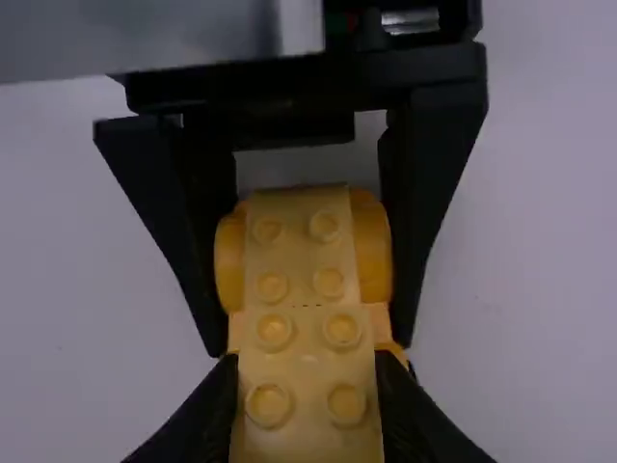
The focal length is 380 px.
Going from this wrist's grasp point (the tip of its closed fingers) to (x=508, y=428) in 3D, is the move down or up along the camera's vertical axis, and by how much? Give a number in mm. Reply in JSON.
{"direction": "down", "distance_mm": 26}

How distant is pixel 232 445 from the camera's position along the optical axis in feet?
0.256

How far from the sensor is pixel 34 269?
0.513ft

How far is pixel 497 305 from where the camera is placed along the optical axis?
0.441ft

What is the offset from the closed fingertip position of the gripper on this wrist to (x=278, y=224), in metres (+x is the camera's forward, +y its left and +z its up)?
(0.009, 0.009, 0.038)

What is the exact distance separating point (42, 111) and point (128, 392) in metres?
0.154

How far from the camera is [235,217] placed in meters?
0.114

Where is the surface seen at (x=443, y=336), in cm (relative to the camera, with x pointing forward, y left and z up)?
(13.2, -4.7, -3.5)

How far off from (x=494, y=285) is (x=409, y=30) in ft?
0.303

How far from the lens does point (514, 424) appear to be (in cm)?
11.9

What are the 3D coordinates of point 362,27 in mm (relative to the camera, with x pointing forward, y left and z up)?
(88, -12, 49)

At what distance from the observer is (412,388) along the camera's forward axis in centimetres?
7.1

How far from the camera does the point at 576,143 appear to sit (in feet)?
0.524

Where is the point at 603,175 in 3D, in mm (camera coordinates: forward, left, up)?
(152, -120, 25)

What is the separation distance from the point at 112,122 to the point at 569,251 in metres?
0.157

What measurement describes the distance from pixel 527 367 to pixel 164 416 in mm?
124

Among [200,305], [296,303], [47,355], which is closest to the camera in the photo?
[296,303]

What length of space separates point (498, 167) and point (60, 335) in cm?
18.8

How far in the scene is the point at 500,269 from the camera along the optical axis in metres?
0.140

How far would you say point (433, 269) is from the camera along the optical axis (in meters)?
0.142

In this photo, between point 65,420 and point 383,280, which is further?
point 65,420

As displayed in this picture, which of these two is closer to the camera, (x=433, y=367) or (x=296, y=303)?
(x=296, y=303)

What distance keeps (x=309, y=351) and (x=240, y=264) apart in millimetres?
32

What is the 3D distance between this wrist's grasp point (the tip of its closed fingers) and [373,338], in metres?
0.018

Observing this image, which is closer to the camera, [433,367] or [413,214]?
[413,214]

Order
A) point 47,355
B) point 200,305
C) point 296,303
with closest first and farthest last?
point 296,303, point 200,305, point 47,355

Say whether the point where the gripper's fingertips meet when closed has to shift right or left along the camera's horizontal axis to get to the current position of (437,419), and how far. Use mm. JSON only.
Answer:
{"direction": "right", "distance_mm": 20}
